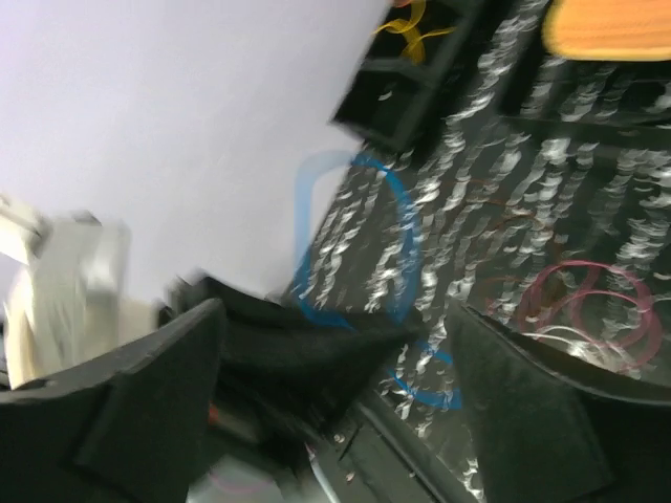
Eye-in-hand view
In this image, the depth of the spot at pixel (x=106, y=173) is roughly 0.678 m.
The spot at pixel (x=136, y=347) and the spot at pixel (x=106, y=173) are 0.691 m apart.
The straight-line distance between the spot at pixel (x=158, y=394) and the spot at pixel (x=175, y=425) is 0.015 m.
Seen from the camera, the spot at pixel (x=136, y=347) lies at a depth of 0.098 m.
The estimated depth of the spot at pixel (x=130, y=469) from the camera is 0.082 m.
